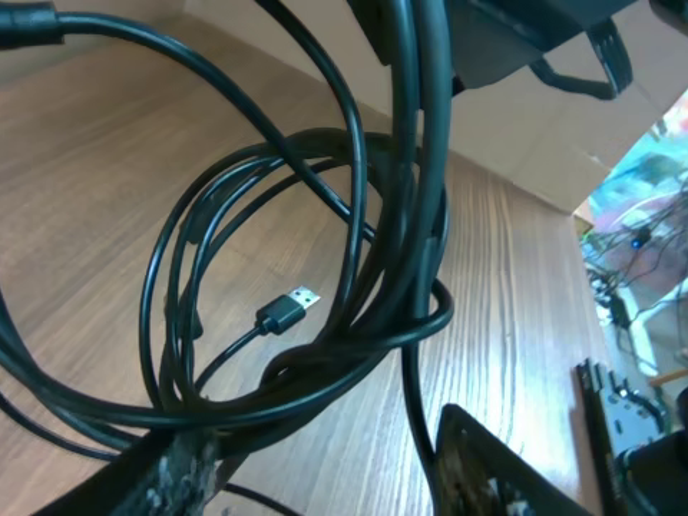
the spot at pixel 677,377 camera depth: 2046mm
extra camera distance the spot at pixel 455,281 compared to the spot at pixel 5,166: 160mm
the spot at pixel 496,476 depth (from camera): 66mm
